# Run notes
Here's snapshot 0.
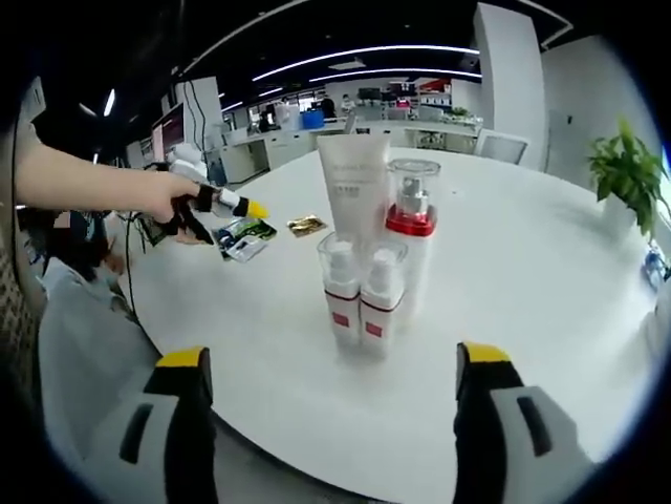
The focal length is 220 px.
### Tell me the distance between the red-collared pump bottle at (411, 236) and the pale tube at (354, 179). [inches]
2.5 inches

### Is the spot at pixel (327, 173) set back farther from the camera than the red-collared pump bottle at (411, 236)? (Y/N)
Y

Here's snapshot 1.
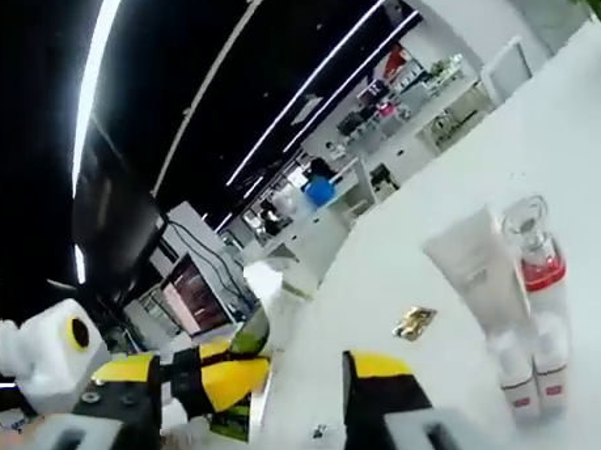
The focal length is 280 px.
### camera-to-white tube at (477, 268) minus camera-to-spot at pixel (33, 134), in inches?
-43.8 inches

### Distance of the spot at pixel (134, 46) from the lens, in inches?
62.5 inches

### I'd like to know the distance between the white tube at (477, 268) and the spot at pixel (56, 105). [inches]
96.6 inches

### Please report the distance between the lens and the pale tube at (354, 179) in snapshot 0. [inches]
6.6 inches

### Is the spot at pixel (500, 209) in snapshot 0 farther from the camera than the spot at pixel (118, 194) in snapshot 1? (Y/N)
N

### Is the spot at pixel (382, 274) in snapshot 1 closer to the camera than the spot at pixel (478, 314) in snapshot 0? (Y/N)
N

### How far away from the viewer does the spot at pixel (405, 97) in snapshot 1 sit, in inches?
166.2 inches

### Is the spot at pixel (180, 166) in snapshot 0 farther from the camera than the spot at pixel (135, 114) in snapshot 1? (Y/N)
N

